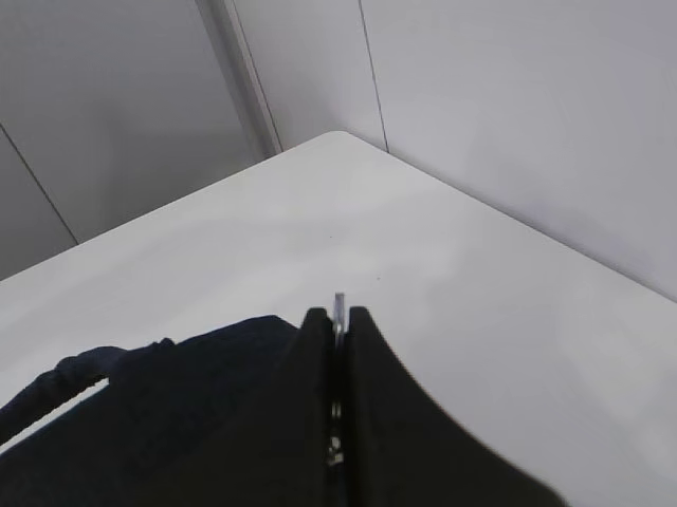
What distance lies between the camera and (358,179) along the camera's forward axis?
650 millimetres

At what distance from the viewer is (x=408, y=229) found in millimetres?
539

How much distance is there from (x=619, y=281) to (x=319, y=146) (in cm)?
45.5

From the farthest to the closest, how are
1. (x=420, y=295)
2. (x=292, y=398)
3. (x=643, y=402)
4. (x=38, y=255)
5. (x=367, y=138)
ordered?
1. (x=38, y=255)
2. (x=367, y=138)
3. (x=420, y=295)
4. (x=643, y=402)
5. (x=292, y=398)

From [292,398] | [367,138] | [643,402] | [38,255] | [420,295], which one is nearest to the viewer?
[292,398]

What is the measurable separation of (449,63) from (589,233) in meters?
0.20

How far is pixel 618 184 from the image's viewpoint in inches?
15.35

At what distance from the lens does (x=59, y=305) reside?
57.7 centimetres

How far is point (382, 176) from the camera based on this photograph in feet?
2.10

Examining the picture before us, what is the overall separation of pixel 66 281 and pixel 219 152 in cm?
60.1

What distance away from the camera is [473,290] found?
446 mm

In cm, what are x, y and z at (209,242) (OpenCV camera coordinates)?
(-15.5, 1.0, 61.3)

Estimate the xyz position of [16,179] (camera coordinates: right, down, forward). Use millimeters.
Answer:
(-646, -110, 1043)

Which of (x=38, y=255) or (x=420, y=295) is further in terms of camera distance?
(x=38, y=255)

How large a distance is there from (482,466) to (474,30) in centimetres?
44.3

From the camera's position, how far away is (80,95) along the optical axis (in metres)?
1.00

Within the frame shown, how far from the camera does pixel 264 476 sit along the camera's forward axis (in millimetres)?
61

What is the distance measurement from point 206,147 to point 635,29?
95.7 cm

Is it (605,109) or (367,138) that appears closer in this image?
(605,109)

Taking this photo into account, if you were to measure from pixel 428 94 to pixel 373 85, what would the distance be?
0.11 m

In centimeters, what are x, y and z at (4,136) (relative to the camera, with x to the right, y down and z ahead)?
(-64.7, -18.8, 100.6)

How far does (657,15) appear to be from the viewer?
0.31m
